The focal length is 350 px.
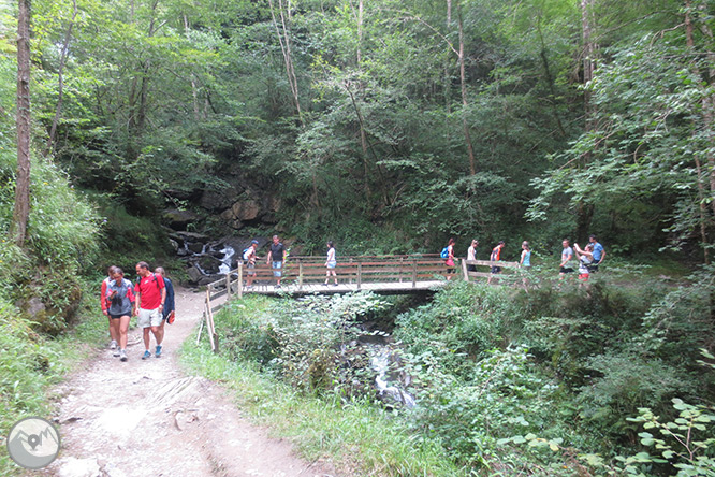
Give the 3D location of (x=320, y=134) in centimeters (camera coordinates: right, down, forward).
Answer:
(-185, -517, 1728)

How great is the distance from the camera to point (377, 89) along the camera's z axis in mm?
16375

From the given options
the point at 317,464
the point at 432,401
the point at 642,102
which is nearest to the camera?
the point at 317,464

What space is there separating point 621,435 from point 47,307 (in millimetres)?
10887

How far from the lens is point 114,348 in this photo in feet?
23.0

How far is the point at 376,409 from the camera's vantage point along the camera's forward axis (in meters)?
5.34

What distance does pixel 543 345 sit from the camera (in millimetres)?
8555

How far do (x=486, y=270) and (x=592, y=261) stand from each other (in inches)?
236

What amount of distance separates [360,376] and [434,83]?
16621 mm

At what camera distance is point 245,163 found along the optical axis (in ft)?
78.8

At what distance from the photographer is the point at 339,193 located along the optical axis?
21.3 meters

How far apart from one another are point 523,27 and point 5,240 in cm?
1711

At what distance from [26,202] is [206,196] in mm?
17220

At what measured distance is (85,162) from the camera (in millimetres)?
14781

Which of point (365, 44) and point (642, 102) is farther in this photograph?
point (365, 44)

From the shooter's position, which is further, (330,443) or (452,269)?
(452,269)

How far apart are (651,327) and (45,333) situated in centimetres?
1172

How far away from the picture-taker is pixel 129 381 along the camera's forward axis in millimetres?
5766

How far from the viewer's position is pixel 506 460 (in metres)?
4.01

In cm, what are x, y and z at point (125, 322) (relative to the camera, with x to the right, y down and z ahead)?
(-451, 163, 672)

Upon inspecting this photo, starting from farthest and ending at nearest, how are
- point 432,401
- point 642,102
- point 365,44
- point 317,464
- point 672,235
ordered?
1. point 365,44
2. point 672,235
3. point 642,102
4. point 432,401
5. point 317,464

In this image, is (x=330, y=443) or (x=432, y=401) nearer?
(x=330, y=443)

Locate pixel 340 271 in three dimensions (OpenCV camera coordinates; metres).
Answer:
(-0.62, 1.23, 12.99)
